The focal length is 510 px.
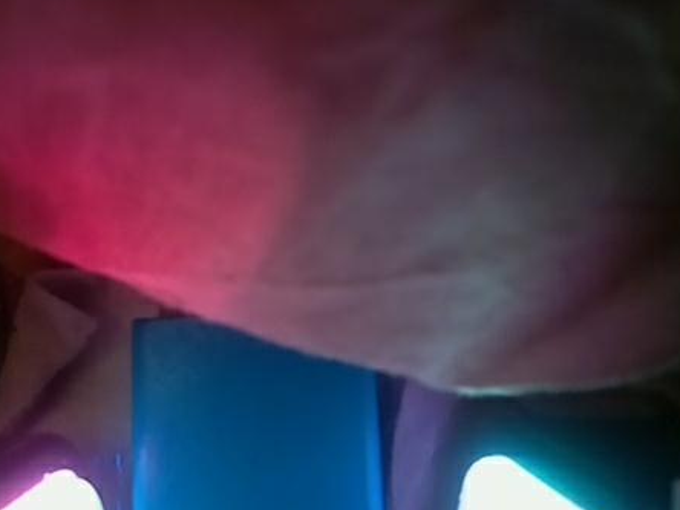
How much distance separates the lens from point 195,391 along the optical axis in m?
0.066

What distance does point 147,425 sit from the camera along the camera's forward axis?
64 mm

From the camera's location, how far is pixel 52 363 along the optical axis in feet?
0.227

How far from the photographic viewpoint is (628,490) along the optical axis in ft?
0.154

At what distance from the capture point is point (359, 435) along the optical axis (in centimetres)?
6.9

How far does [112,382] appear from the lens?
7.4cm

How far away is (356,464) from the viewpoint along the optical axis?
6.9cm

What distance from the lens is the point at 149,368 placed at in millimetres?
65

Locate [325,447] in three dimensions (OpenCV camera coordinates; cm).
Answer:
(-0.2, 2.6, 6.8)

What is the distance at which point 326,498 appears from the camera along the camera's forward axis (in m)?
0.067
